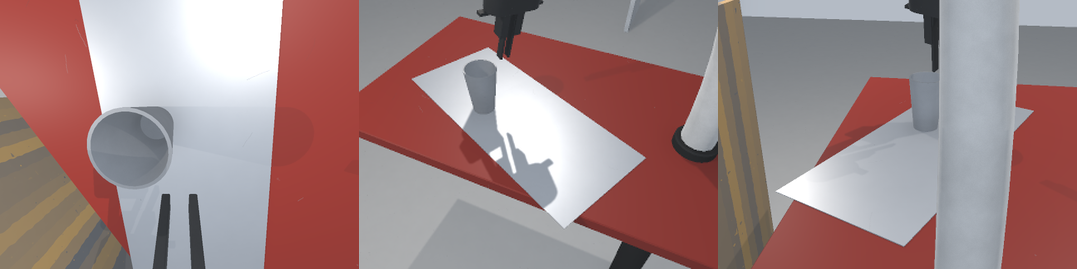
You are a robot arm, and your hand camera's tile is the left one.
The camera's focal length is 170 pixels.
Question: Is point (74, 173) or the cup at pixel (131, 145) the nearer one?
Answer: the cup at pixel (131, 145)

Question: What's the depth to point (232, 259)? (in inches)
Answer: 11 in

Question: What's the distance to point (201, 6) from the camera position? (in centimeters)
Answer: 19 cm

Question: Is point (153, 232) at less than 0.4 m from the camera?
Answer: yes

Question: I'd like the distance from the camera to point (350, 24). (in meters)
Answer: 0.19 m

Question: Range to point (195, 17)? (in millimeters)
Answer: 194 mm

